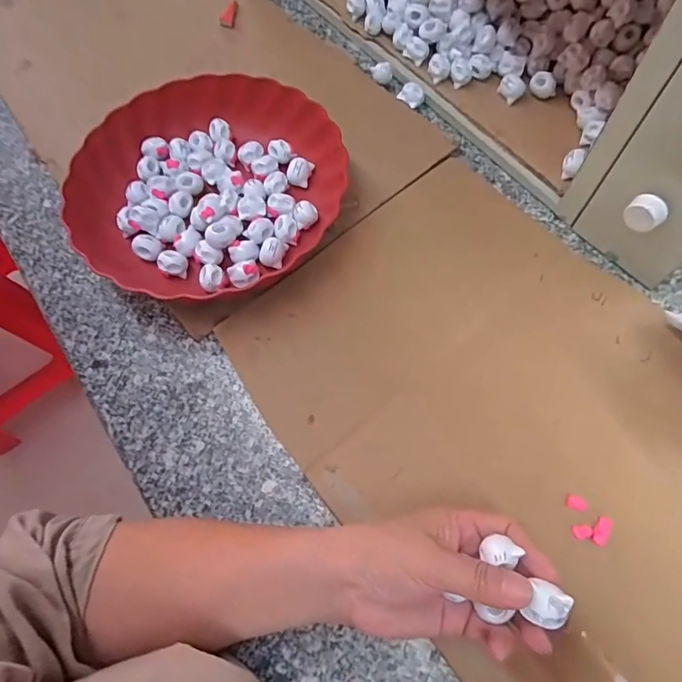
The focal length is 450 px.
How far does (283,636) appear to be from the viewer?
0.988 feet

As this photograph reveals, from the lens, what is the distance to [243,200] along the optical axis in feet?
1.37

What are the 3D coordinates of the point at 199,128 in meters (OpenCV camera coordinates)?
(-0.144, -0.216, 0.460)

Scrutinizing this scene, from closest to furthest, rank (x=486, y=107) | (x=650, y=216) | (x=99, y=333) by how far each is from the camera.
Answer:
(x=650, y=216)
(x=99, y=333)
(x=486, y=107)

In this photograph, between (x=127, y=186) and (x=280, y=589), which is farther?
(x=127, y=186)

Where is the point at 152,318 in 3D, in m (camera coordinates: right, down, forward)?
(-0.168, -0.020, 0.403)

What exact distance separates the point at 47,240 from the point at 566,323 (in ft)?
1.62

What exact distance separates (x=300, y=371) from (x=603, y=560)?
254mm

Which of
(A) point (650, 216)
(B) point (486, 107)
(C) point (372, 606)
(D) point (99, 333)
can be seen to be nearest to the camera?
(C) point (372, 606)

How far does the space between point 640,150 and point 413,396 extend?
242mm

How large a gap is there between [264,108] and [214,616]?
1.419ft

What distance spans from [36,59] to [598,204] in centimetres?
64.7

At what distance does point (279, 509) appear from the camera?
1.096ft

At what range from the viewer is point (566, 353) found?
1.209 feet

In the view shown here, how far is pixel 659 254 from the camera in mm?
353

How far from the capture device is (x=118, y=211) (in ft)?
1.35

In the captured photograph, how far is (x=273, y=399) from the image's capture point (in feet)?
1.20

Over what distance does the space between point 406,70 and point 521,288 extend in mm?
289

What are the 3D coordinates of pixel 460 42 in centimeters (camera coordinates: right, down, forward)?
(12.1, -30.4, 46.0)

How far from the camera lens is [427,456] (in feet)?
1.13

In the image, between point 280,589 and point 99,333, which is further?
point 99,333

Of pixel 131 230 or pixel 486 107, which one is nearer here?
pixel 131 230

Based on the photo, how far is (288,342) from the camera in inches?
15.03
